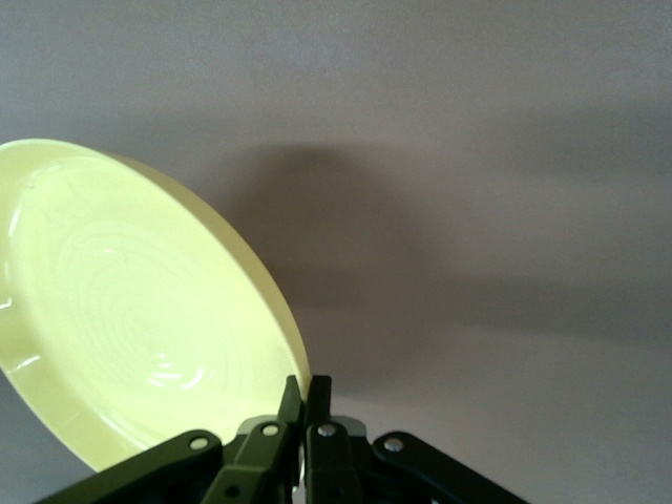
Could you estimate how far the point at <436, 487> is from the camera, in cm? 9.4 cm
What's the camera's distance to the point at <592, 193>, in cm? 21.6 cm
depth of the point at <449, 51>
I need it in cm. 20.6 cm
Depth reading at the point at <650, 381>, in cm? 24.6 cm
